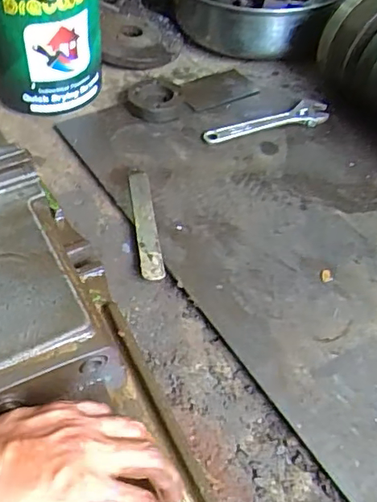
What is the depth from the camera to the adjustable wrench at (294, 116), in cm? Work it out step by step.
Edge pixels: (201, 135), (328, 112)
Physical span across the view ≈ 18.5 cm
Span in pixels = sqrt((328 - 201)^2 + (135 - 112)^2) = 129 px
Focal length ≈ 540 px
Distance from the camera = focal length * physical span / span in pixels = 540 * 18.5 / 129 = 77.4 cm
